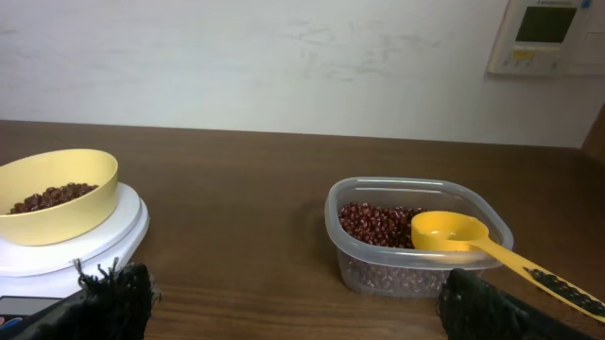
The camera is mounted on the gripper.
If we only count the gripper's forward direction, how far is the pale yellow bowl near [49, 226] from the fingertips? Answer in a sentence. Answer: Only counting the approach direction, the pale yellow bowl near [49, 226] is forward of the fingertip plane by 144 mm.
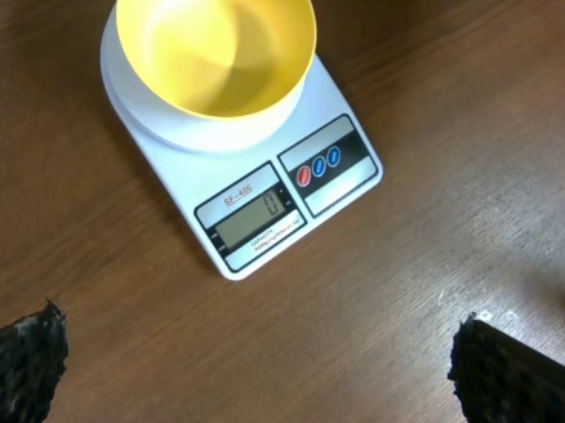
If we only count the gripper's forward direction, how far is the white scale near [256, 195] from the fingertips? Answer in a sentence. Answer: Only counting the approach direction, the white scale near [256, 195] is forward of the fingertip plane by 204 mm.
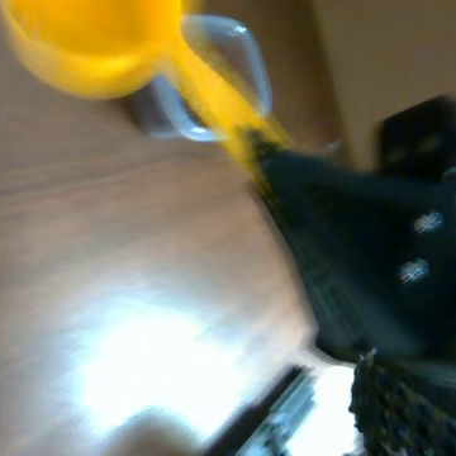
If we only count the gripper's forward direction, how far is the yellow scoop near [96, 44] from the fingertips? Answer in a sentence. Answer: Only counting the approach direction, the yellow scoop near [96, 44] is forward of the fingertip plane by 70 mm.
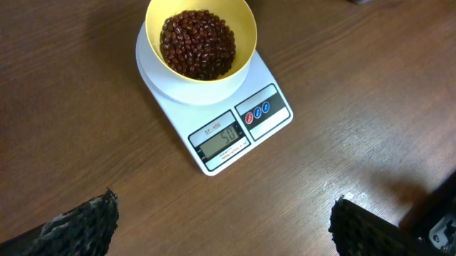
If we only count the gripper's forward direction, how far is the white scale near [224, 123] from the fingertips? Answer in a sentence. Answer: Only counting the approach direction, the white scale near [224, 123] is forward of the fingertip plane by 206 mm.
